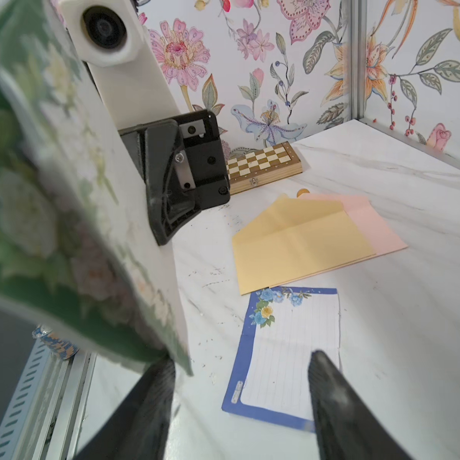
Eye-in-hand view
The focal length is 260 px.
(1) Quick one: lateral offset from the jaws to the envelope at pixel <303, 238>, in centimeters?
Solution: Around 11.1 cm right.
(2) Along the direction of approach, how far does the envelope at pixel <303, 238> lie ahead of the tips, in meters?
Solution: Roughly 0.339 m ahead of the tips.
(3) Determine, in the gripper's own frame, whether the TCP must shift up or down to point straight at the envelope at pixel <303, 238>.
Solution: Go down.
